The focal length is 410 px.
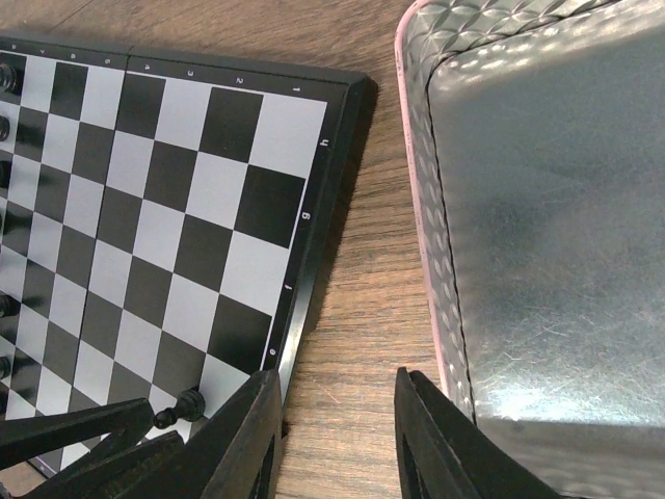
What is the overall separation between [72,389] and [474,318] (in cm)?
24.2

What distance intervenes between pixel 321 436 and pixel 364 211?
4.29 inches

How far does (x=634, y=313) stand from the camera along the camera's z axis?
13.7 cm

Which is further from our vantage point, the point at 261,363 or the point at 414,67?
the point at 261,363

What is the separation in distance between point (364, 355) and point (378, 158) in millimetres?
88

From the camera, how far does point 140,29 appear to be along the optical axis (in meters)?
0.238

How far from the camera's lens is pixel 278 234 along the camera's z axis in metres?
0.181

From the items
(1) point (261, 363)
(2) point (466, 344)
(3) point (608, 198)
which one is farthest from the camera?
(1) point (261, 363)

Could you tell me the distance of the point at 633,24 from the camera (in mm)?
135

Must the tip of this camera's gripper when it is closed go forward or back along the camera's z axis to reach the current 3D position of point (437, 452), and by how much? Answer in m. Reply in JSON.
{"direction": "back", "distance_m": 0.031}

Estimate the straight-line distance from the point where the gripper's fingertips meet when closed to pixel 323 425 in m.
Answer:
0.110

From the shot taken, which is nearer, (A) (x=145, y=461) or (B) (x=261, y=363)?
(A) (x=145, y=461)

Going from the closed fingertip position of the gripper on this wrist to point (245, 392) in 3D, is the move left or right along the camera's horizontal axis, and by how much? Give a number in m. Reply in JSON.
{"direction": "left", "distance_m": 0.018}

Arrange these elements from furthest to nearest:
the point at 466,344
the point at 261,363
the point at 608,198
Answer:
the point at 261,363, the point at 466,344, the point at 608,198

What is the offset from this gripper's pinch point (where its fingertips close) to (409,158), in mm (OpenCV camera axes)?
(22, -62, 27)

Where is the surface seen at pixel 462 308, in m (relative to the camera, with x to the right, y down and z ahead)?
(0.053, 0.024, 0.162)

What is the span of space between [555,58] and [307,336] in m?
0.153

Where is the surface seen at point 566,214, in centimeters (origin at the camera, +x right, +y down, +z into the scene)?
(8.5, -1.3, 14.5)

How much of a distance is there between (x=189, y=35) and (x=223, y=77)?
54 mm

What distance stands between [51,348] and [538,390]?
10.94 inches

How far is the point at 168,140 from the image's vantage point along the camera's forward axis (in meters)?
0.208

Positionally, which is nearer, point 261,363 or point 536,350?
point 536,350

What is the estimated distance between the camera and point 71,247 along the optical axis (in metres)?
0.244

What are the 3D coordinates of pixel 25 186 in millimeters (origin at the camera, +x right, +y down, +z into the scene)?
(-200, -41, 263)

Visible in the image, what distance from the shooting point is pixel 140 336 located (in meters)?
0.221

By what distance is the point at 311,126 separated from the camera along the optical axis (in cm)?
17.3

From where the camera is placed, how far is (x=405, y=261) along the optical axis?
0.173m
